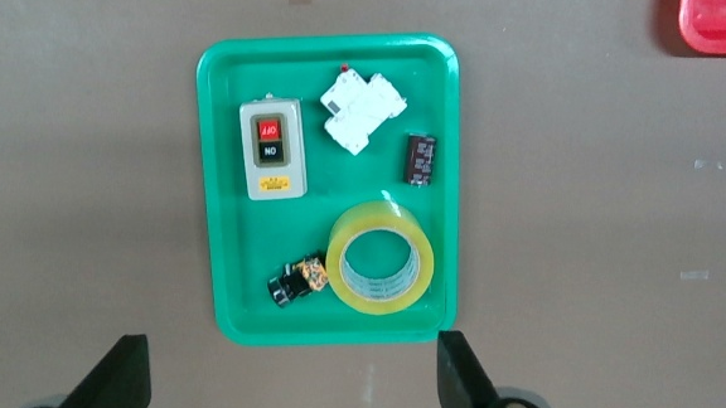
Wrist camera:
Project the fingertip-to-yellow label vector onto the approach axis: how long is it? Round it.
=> Along the gripper's pointing direction, the yellow label lies ahead of the fingertips by 32 centimetres.
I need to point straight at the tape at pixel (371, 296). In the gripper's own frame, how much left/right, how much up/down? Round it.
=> To line the gripper up with the tape at pixel (371, 296) in its own frame, it should move 6 centimetres right and 12 centimetres down.
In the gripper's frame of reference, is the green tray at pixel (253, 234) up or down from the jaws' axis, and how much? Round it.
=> For the arm to point straight at the green tray at pixel (253, 234), its up/down shift in the gripper's frame is 6 centimetres down.
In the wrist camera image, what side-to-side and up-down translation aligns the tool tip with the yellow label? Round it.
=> The lateral and vertical move bringing the gripper in line with the yellow label is 4 centimetres left and 1 centimetre up.
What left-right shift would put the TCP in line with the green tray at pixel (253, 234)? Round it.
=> The horizontal offset in the image from the tool tip to the green tray is 7 centimetres left.
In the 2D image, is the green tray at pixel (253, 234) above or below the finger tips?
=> In the 2D image, the green tray at pixel (253, 234) is above the finger tips.
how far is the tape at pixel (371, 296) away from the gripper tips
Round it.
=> From the fingertips, the distance to the tape at pixel (371, 296) comes to 37 centimetres.
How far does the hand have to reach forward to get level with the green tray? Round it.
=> The gripper's remaining advance to be level with the green tray is 38 centimetres.
